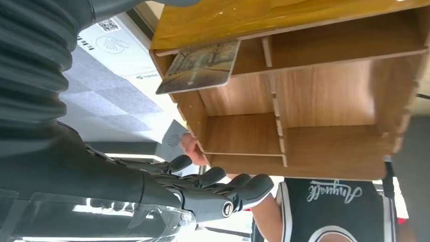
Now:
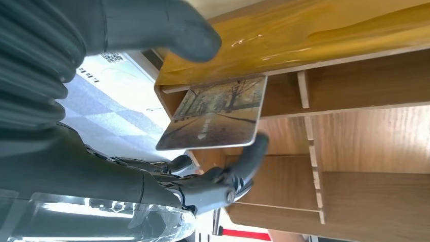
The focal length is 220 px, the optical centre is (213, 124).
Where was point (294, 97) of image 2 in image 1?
[261, 59]
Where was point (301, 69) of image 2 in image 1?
[266, 35]
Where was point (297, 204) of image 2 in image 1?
[265, 151]
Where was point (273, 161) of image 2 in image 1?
[247, 119]
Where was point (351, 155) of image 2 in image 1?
[309, 112]
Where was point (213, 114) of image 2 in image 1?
[199, 68]
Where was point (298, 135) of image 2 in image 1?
[267, 95]
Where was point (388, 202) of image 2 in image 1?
[334, 147]
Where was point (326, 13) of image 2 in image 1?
out of view
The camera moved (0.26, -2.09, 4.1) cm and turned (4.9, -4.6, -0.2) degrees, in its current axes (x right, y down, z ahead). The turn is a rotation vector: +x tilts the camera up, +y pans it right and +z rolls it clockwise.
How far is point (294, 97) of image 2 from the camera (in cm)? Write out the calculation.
Same point in image 1: (261, 59)
Lens distortion: small
With the camera's turn undone = (261, 59) rotated by (-4.9, 4.6, 0.2) degrees = (279, 78)
Shift in y = 78 − 97 = -19 px
Pixels from centre = 78 − 124 = -46 px
Depth = (focal length × move down − pixels from centre × move ahead) / shift = (220 × (-2.09) − (-46) × 4.1) / (-19) = (-459.8 − (-188.6)) / (-19) = -271.2 / (-19) = 14.3 cm
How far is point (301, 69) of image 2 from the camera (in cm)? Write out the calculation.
Same point in image 1: (266, 35)
Lens distortion: small
With the camera's turn undone = (266, 35) rotated by (-4.9, 4.6, 0.2) degrees = (283, 55)
Shift in x = 283 − 301 = -18 px
Pixels from centre = 283 − 213 = 70 px
Depth = (focal length × move right − pixels from centre × move ahead) / shift = (220 × 0.26 − 70 × 4.1) / (-18) = (57.2 − 287) / (-18) = -229.8 / (-18) = 12.8 cm
